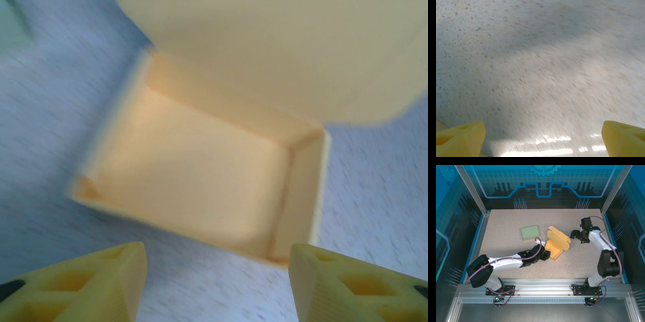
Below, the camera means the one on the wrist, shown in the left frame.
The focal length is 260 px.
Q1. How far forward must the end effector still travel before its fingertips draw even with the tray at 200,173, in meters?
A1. About 0.110 meters.

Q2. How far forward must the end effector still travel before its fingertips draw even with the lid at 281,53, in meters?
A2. About 0.108 meters.

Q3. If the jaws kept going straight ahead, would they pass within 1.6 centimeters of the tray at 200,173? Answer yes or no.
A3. No.

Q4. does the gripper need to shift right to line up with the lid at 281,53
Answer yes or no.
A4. Yes.

